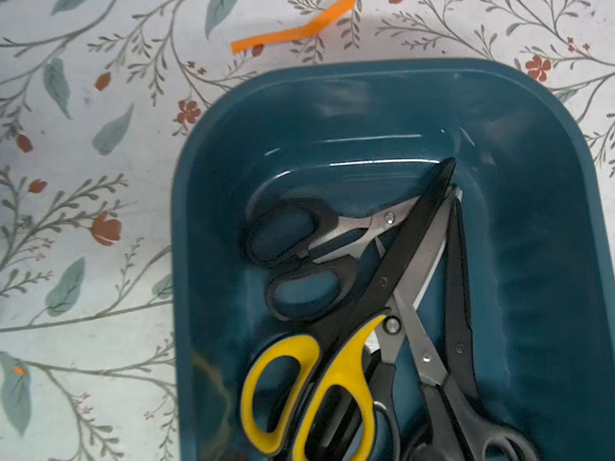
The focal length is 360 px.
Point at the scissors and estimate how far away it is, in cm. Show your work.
Position in the image: (294, 267)
Opposite edges: (329, 207), (330, 311)
Apparent size = √((330 − 329)² + (311 − 207)²) = 104 px
Physical size ≈ 5.3 cm
Depth = focal length × physical size ÷ apparent size = 360 × 5.3 ÷ 104 = 18.3 cm
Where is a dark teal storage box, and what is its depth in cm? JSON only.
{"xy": [340, 134], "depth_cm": 19.0}
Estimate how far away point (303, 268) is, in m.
0.194
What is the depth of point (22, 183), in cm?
19.4
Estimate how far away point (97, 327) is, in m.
0.190
